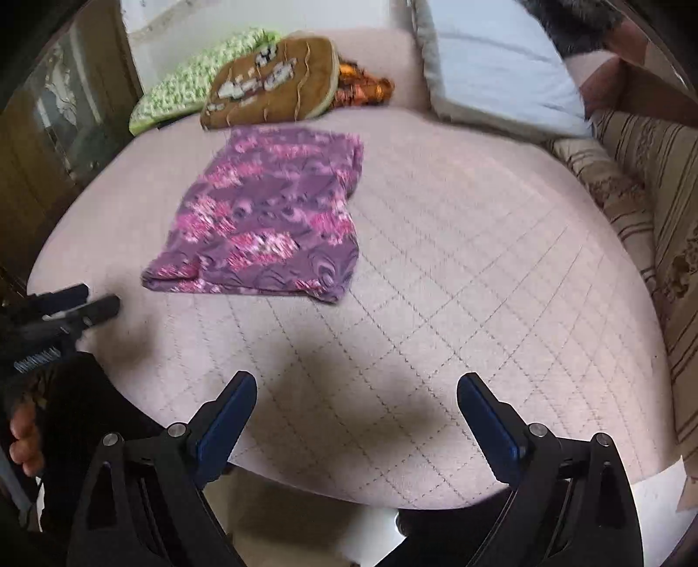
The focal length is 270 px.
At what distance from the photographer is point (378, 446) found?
169 millimetres

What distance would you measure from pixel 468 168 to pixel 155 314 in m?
0.448

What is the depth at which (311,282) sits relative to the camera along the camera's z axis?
0.740ft

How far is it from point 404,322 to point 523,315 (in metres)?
0.112

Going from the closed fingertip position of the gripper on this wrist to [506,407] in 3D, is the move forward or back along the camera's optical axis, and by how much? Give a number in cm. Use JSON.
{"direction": "back", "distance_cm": 4.9}

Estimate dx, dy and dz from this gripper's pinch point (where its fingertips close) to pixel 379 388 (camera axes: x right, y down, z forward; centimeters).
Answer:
(1.7, 2.8, 5.7)

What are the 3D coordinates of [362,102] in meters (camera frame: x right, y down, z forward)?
(0.020, -0.460, 0.507)

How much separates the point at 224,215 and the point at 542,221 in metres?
0.391

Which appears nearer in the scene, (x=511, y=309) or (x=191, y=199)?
(x=511, y=309)

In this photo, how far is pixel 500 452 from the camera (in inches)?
2.69

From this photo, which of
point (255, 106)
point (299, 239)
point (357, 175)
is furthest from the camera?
point (255, 106)

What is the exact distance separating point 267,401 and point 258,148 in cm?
32.2

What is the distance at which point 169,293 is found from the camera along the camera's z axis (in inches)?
9.05

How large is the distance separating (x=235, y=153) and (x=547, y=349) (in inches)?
17.18

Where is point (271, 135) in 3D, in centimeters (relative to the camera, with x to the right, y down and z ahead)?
(-13.0, -25.6, 35.1)

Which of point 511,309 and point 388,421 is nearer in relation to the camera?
point 388,421

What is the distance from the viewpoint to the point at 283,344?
0.668 feet

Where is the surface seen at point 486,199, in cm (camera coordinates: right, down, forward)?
(17.3, -13.1, 30.5)

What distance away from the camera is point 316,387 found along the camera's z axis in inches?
7.40

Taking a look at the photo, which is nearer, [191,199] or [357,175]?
[191,199]

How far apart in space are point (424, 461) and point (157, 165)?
2.270 ft

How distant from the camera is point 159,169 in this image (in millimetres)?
408

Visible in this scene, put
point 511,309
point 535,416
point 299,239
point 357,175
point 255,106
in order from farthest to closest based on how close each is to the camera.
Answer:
1. point 255,106
2. point 357,175
3. point 299,239
4. point 511,309
5. point 535,416

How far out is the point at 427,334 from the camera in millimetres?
206

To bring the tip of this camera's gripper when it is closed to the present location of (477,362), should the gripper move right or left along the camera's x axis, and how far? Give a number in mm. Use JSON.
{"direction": "right", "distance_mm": 95}

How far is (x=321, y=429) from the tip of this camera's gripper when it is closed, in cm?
7.5

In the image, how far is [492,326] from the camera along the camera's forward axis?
0.204m
